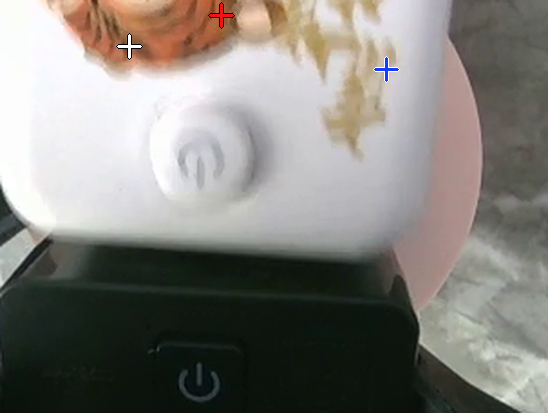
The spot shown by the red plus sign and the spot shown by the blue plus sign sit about 2 cm from each other.
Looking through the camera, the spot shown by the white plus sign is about 9 cm away.
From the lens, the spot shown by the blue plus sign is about 9 cm away.
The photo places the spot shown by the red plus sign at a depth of 9 cm.
